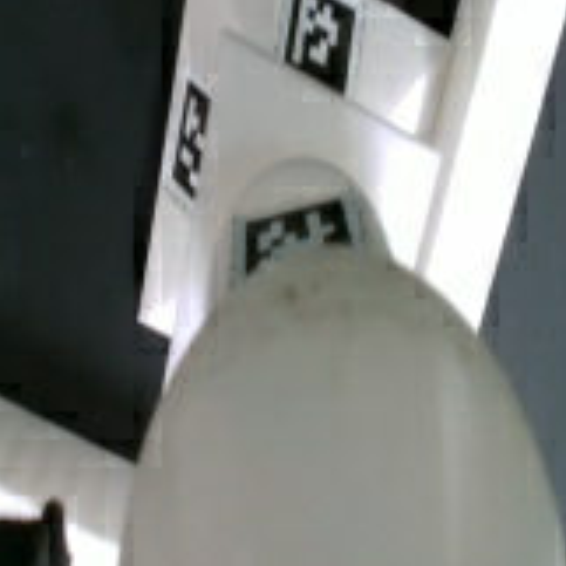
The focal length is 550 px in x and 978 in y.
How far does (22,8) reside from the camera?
185 mm

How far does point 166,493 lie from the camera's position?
0.208 feet

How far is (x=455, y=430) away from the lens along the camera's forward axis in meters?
0.061

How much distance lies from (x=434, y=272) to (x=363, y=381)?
0.119m

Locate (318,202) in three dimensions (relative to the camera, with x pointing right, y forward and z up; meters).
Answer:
(0.007, 0.115, 0.009)

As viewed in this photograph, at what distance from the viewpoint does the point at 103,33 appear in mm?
187

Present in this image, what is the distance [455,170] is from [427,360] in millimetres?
113

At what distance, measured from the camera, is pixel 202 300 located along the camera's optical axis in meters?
0.139

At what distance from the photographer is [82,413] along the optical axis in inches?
8.41

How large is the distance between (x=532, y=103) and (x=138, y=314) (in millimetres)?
139

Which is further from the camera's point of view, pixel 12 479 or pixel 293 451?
pixel 12 479

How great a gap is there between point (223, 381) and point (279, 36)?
0.118m

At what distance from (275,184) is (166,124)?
87mm

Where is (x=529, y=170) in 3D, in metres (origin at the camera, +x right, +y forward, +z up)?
(0.088, 0.200, 0.023)

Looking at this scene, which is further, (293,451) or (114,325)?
(114,325)

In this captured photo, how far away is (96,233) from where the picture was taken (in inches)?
7.90

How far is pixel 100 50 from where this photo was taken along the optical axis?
0.189 metres

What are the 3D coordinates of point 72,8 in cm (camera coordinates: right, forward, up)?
(-7.1, 18.6, 5.2)

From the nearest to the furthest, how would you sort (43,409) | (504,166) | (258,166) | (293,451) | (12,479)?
(293,451), (258,166), (504,166), (12,479), (43,409)

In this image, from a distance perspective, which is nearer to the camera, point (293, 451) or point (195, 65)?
point (293, 451)

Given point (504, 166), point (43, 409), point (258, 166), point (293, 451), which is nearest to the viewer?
point (293, 451)

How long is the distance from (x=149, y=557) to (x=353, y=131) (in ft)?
0.277

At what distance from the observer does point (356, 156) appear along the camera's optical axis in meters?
0.133
